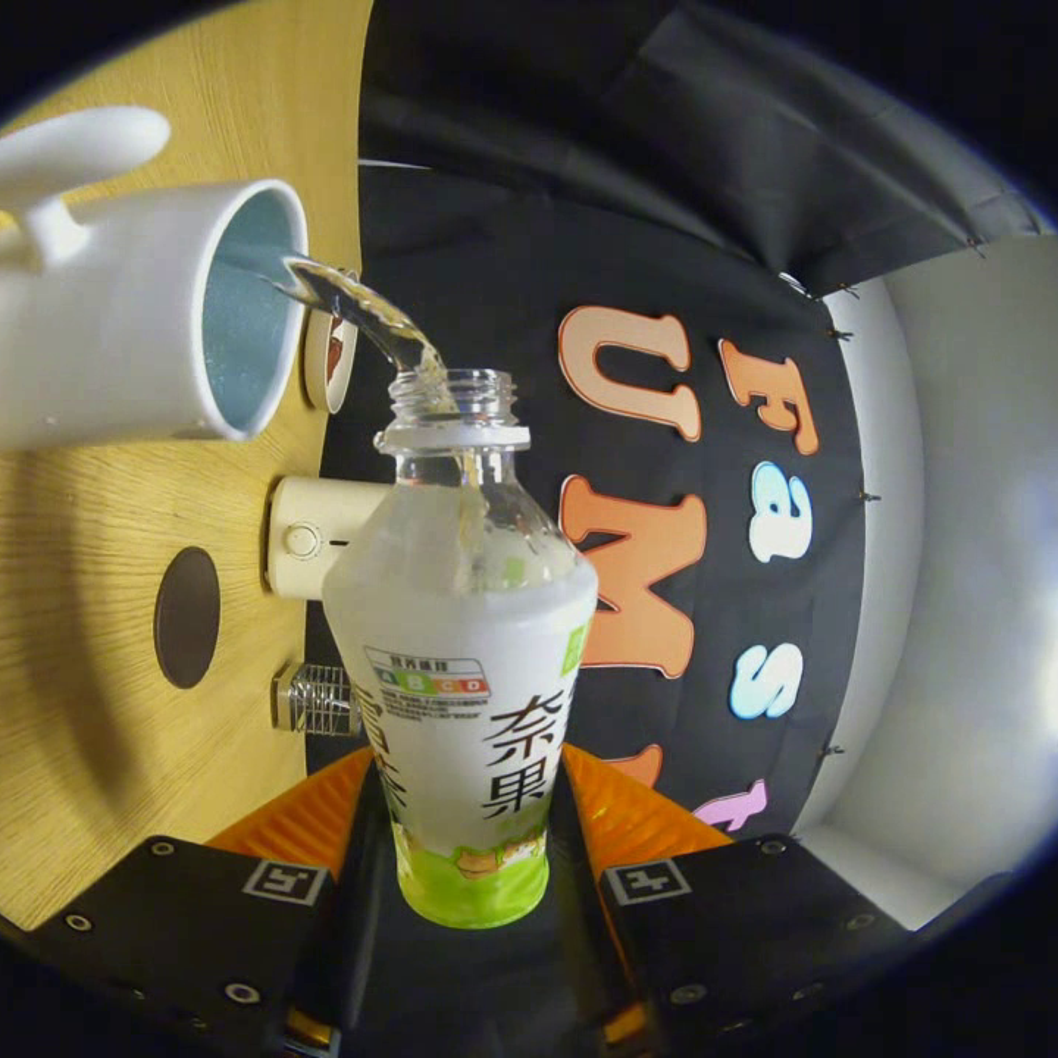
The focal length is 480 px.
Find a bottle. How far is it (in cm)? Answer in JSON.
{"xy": [463, 582], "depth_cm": 7.9}
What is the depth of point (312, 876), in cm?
6.5
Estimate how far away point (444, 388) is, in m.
0.084
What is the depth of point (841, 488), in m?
0.974
